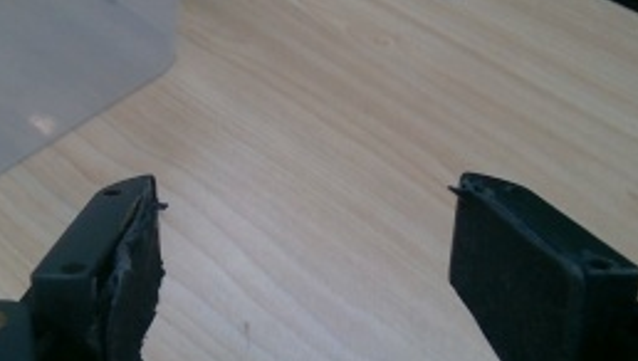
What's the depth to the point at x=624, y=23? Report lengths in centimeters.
40.6 centimeters
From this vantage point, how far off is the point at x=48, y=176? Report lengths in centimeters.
22.6 centimeters
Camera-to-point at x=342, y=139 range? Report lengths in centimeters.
27.7 centimeters
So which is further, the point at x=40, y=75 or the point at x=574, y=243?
the point at x=40, y=75
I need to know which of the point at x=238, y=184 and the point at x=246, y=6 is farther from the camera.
the point at x=246, y=6
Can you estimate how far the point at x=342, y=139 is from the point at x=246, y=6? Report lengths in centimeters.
11.9 centimeters
